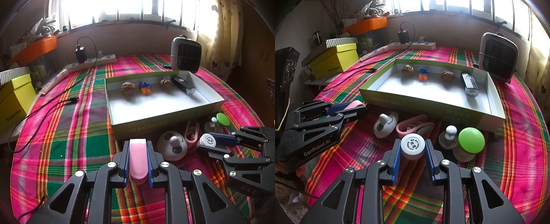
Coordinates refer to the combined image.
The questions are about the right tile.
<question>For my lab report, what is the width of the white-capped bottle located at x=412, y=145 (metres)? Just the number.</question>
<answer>0.026</answer>
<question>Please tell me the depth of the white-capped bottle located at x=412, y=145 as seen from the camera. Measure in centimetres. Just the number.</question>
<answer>10.9</answer>
